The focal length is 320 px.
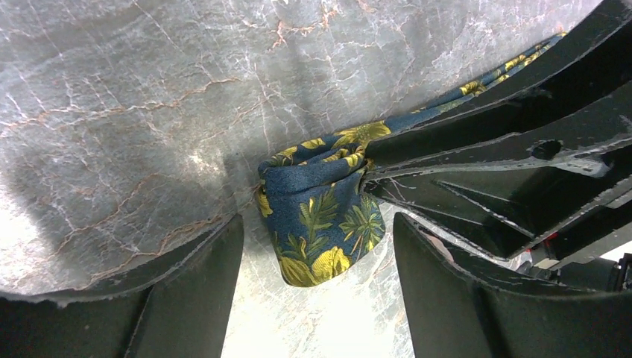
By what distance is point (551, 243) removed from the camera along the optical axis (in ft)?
0.49

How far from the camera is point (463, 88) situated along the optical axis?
26.2 cm

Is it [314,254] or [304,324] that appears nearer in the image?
[314,254]

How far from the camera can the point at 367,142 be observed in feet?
0.61

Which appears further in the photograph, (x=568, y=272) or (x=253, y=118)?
(x=568, y=272)

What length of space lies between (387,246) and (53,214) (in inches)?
7.34

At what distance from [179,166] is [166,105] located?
0.03 meters

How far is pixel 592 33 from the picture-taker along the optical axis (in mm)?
125

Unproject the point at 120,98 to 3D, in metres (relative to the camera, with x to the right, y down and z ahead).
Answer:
(-0.076, -0.031, 0.121)

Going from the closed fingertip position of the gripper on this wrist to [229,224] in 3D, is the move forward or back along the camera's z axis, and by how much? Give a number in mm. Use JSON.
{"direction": "back", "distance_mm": 24}

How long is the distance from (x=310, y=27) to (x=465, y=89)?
15.5cm

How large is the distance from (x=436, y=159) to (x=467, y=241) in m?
0.05

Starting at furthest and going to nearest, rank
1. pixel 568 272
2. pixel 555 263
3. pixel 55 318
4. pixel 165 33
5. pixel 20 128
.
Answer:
pixel 568 272 → pixel 555 263 → pixel 165 33 → pixel 20 128 → pixel 55 318

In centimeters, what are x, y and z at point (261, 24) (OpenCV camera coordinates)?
(-2.8, -7.4, 15.2)

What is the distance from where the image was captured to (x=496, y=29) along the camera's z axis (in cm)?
28.8

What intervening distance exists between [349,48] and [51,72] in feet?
0.46

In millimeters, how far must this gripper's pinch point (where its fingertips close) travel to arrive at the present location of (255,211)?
34

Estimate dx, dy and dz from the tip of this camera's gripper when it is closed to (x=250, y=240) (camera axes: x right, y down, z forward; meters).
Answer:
(-0.033, 0.012, 0.013)

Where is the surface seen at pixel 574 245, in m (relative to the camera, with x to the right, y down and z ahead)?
(0.111, 0.028, 0.139)

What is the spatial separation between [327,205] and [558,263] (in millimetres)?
112

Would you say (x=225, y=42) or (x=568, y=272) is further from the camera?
(x=568, y=272)

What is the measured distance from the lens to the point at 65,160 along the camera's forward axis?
4.47 inches

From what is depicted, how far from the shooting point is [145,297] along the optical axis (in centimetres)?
6.5

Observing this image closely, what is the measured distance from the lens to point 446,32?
24.2cm

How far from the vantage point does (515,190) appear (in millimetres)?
143

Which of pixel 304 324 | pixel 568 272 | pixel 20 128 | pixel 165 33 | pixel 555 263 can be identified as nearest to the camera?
pixel 20 128

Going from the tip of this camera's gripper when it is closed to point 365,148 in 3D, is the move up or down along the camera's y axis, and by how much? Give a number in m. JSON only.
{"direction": "up", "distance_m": 0.037}
